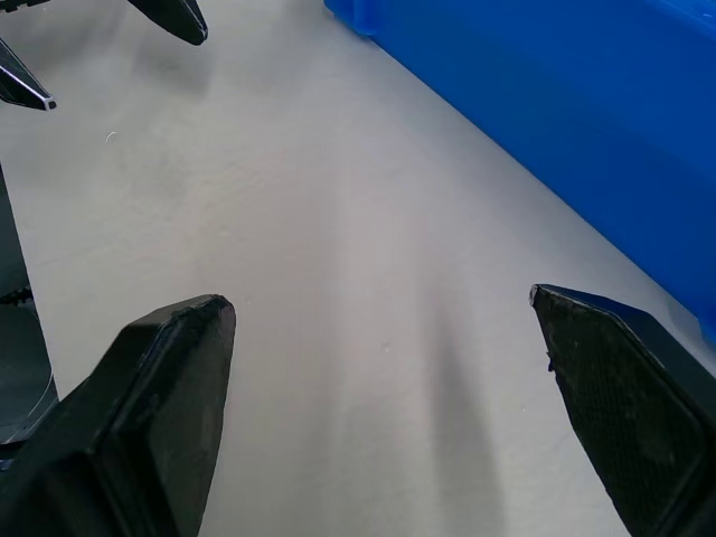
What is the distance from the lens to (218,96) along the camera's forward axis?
240 millimetres

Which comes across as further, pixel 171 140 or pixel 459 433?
pixel 171 140

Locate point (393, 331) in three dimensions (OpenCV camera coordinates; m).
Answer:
(0.013, 0.025, 0.166)

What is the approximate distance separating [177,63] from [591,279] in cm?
24.8

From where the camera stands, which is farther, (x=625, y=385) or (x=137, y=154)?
(x=137, y=154)

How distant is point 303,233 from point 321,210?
0.01 meters

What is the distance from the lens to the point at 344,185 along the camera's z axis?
0.674 ft

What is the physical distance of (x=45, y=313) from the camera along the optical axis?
0.578 ft

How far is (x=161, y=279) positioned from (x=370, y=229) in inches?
3.57

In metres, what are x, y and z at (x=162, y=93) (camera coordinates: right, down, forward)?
(-0.109, -0.096, 0.242)

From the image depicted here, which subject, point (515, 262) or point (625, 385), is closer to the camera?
point (625, 385)

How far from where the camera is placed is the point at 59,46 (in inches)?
10.49

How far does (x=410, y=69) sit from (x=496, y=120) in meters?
0.06

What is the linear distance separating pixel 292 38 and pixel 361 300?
181mm

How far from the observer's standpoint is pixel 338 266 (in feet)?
0.60

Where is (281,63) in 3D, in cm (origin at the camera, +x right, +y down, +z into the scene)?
(-4.5, -11.7, 25.3)

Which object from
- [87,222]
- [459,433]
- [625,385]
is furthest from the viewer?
[87,222]

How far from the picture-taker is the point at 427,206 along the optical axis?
198mm

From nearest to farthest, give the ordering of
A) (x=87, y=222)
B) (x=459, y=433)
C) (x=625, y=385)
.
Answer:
(x=625, y=385) → (x=459, y=433) → (x=87, y=222)

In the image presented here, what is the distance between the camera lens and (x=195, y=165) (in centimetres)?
21.5

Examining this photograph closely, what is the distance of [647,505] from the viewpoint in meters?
0.06

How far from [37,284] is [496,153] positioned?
0.21 m

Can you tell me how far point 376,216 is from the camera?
196 mm
